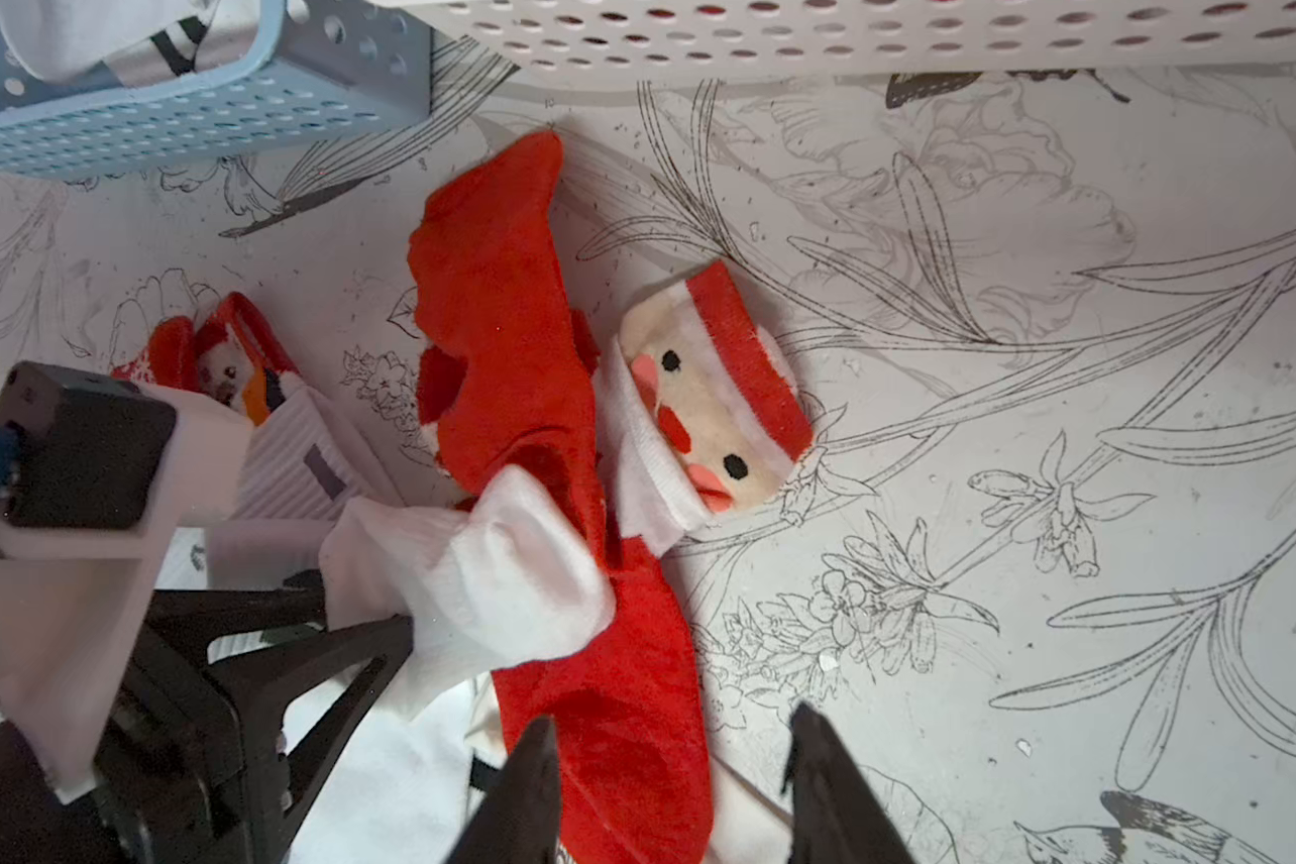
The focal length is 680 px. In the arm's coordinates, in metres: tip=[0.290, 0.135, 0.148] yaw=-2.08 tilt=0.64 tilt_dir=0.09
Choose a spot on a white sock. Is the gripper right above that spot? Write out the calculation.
White sock: pixel (497, 575)
Going straight down, the gripper lands at: (842, 555)
Gap right in the picture ~ -0.103 m
Gap up in the picture ~ -0.006 m
Picture right, in the arm's axes = (cos(yaw), sin(yaw)) = (cos(-2.08), sin(-2.08)) = (-0.487, -0.873)
Picture up, in the arm's axes = (-sin(yaw), cos(yaw)) = (0.873, -0.487)
Move = gap right * picture right + gap up * picture up = -0.103 * (-0.487, -0.873) + (-0.006) * (0.873, -0.487) = (0.045, 0.093) m
New position = tip + move = (0.290, 0.135) + (0.045, 0.093) = (0.335, 0.228) m
Length of the move = sqrt(0.045**2 + 0.093**2) = 0.103 m
Lined up (within 0.02 m)? 0.103 >= 0.02, so no
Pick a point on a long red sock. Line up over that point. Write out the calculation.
Long red sock: pixel (507, 321)
Going straight down, the gripper lands at: (842, 555)
Gap right in the picture ~ -0.099 m
Gap up in the picture ~ 0.071 m
Picture right, in the arm's axes = (cos(yaw), sin(yaw)) = (cos(-2.08), sin(-2.08)) = (-0.487, -0.873)
Picture up, in the arm's axes = (-sin(yaw), cos(yaw)) = (0.873, -0.487)
Move = gap right * picture right + gap up * picture up = -0.099 * (-0.487, -0.873) + 0.071 * (0.873, -0.487) = (0.110, 0.052) m
New position = tip + move = (0.290, 0.135) + (0.110, 0.052) = (0.400, 0.187) m
Length of the move = sqrt(0.110**2 + 0.052**2) = 0.122 m
Lined up to begin with (within 0.02 m)? 0.122 >= 0.02, so no
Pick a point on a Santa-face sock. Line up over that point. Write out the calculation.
Santa-face sock: pixel (717, 406)
Going straight down, the gripper lands at: (842, 555)
Gap right in the picture ~ -0.035 m
Gap up in the picture ~ 0.046 m
Picture right, in the arm's axes = (cos(yaw), sin(yaw)) = (cos(-2.08), sin(-2.08)) = (-0.487, -0.873)
Picture up, in the arm's axes = (-sin(yaw), cos(yaw)) = (0.873, -0.487)
Move = gap right * picture right + gap up * picture up = -0.035 * (-0.487, -0.873) + 0.046 * (0.873, -0.487) = (0.057, 0.008) m
New position = tip + move = (0.290, 0.135) + (0.057, 0.008) = (0.347, 0.143) m
Length of the move = sqrt(0.057**2 + 0.008**2) = 0.058 m
Lined up to begin with (within 0.02 m)? 0.058 >= 0.02, so no
